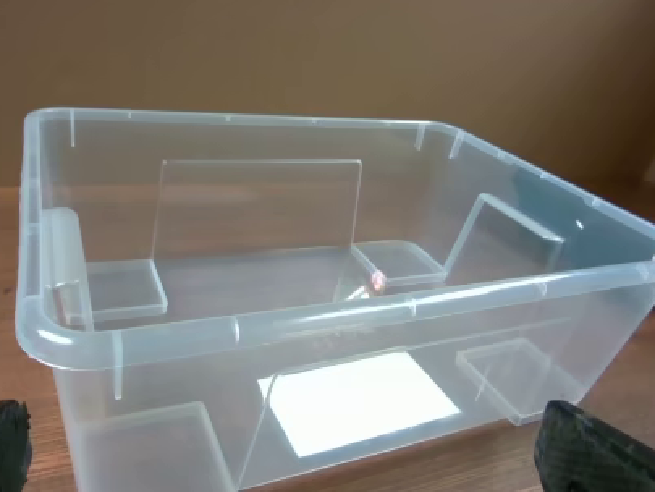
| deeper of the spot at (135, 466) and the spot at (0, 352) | The spot at (0, 352). |
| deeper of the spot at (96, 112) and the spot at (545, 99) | The spot at (545, 99). |
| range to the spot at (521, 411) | 37.2 cm. |
